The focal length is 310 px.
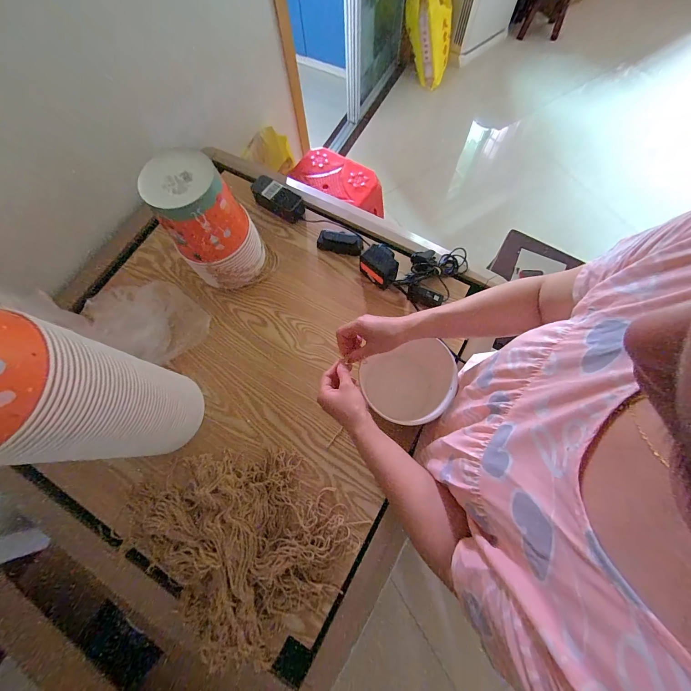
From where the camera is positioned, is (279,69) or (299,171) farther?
(279,69)

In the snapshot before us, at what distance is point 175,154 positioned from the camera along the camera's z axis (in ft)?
1.800

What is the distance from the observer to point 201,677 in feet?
1.472

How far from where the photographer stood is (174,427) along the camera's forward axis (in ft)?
1.771

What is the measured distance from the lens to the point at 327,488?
576 millimetres

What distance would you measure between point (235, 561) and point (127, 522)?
0.762ft

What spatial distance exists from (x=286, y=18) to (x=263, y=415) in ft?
4.500

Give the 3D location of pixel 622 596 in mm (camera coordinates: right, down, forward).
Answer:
(157, 142, 173)

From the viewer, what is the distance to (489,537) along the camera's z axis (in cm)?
29.4

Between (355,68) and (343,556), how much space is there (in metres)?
2.276

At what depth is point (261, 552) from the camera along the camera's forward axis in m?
0.504

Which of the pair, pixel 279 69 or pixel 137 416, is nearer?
pixel 137 416

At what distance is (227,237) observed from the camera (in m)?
0.580

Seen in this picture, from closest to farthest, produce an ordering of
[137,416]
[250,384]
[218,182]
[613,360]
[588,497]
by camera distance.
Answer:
[588,497] < [613,360] < [137,416] < [218,182] < [250,384]

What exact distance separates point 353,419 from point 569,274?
354mm

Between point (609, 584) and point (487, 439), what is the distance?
145mm

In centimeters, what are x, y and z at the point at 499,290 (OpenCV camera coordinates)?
(22.8, -8.1, 45.1)

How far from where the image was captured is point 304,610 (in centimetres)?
50.4

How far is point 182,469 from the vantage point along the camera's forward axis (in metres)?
0.576

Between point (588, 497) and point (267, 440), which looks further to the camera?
point (267, 440)

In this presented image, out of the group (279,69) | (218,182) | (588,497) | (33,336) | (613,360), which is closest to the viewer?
(588,497)

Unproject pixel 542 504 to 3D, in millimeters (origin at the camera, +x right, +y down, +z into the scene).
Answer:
(151, 122, 234)

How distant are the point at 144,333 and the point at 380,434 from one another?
0.507m
